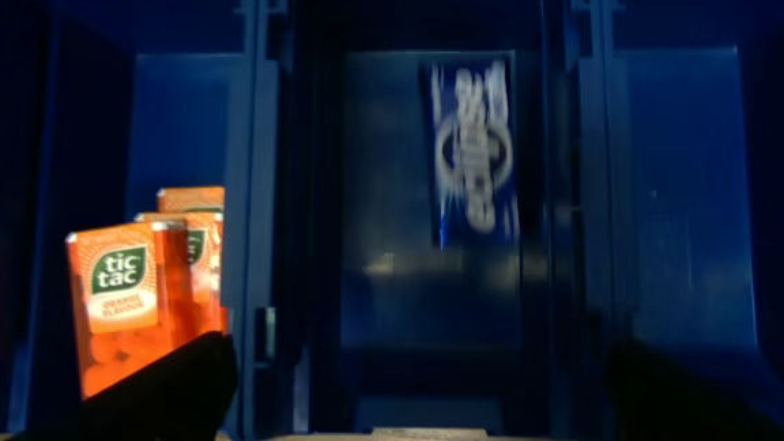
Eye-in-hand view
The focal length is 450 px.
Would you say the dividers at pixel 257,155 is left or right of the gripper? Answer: Left
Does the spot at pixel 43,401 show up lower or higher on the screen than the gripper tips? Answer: Lower
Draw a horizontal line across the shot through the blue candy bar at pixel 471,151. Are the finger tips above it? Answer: No
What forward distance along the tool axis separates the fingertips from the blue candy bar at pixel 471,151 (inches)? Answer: 3.8 in
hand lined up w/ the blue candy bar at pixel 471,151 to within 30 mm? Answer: Yes
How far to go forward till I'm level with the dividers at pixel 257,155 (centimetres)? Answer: 4.3 cm
